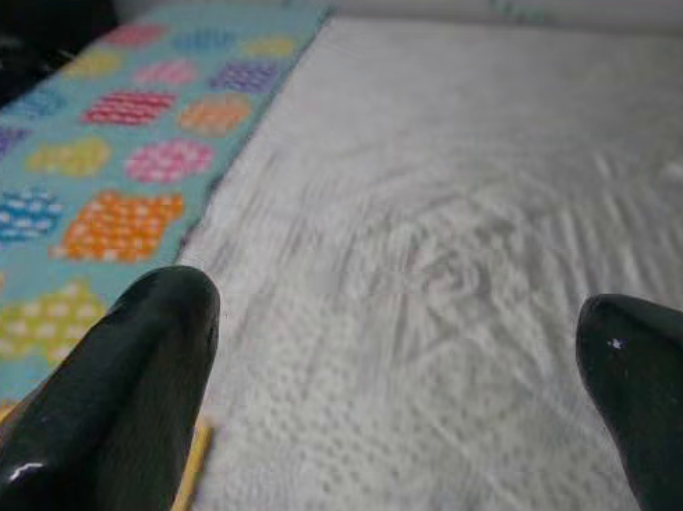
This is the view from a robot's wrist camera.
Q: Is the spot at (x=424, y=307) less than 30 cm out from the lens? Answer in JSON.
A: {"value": false}
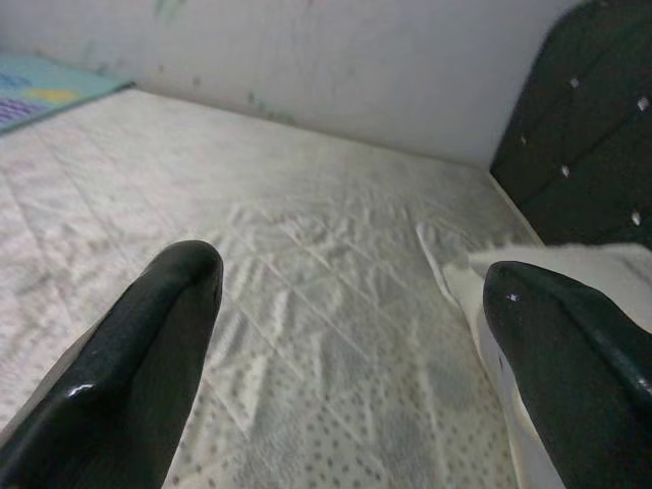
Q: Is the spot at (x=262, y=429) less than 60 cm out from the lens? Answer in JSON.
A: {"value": true}
